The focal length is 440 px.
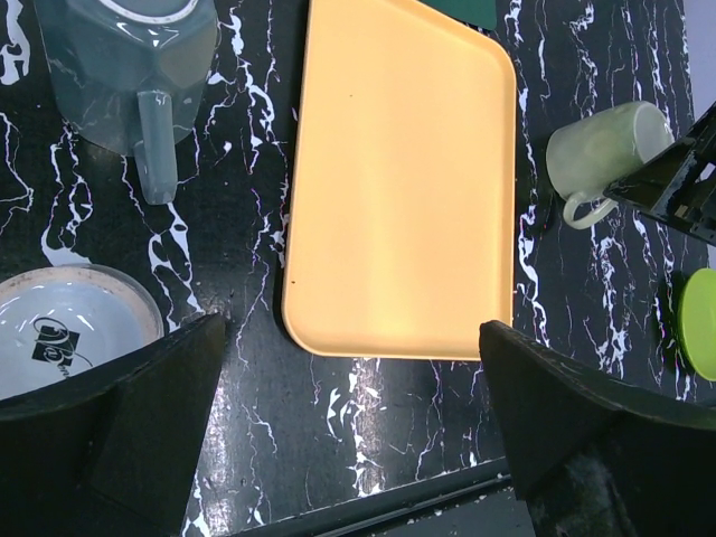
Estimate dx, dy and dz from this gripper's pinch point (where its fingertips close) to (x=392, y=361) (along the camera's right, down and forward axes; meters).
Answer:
(0.028, 0.052, 0.200)

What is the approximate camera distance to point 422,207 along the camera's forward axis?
374mm

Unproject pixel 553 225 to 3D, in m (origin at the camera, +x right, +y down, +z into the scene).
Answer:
(0.206, -0.050, 0.462)

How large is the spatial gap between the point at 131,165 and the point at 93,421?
0.234 metres

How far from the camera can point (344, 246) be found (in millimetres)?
333

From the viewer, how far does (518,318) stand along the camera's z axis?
0.425 m

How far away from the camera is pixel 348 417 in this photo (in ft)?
1.070

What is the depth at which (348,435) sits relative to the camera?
0.325 meters

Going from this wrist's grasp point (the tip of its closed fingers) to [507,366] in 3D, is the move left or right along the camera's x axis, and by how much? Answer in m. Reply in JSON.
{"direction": "right", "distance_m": 0.043}

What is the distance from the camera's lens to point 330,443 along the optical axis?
31.7cm

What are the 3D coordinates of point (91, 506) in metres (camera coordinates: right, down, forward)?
(-0.047, 0.040, 0.075)

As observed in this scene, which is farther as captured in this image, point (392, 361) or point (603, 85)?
point (603, 85)

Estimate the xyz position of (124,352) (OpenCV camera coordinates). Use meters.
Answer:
(-0.096, 0.033, 0.177)

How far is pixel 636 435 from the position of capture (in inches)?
2.62

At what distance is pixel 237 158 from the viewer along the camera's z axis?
300mm

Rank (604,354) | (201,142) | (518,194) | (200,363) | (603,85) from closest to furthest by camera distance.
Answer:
1. (200,363)
2. (201,142)
3. (518,194)
4. (604,354)
5. (603,85)

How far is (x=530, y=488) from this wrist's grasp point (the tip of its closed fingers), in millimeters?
70

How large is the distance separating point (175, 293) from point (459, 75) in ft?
1.046

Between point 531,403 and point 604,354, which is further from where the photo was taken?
point 604,354

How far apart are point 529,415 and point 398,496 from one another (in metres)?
0.276

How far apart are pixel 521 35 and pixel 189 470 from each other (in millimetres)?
514

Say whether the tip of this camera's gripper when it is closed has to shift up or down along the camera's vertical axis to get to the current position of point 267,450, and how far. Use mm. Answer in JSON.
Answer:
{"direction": "down", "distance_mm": 101}

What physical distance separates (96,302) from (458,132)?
0.333m

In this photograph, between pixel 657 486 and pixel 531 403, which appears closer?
pixel 657 486

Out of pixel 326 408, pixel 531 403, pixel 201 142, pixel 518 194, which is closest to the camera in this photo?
pixel 531 403

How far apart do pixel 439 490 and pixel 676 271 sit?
0.463 meters

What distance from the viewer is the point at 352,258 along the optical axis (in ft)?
1.101
